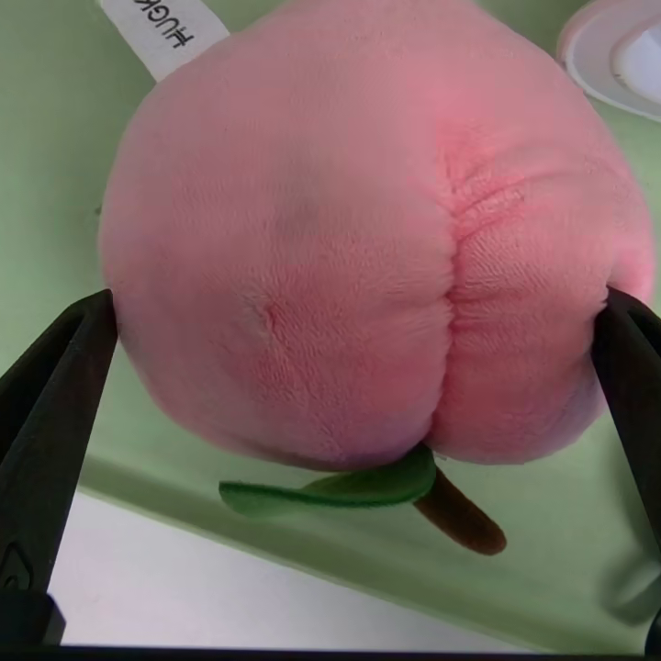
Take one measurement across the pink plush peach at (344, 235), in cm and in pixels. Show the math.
Actual size ≈ 9.9 cm
Edges: (99, 235), (652, 235)
Apparent size = 652 - 99 = 553 px
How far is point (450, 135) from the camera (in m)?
0.10
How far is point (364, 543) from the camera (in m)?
0.20
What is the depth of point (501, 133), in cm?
9.7
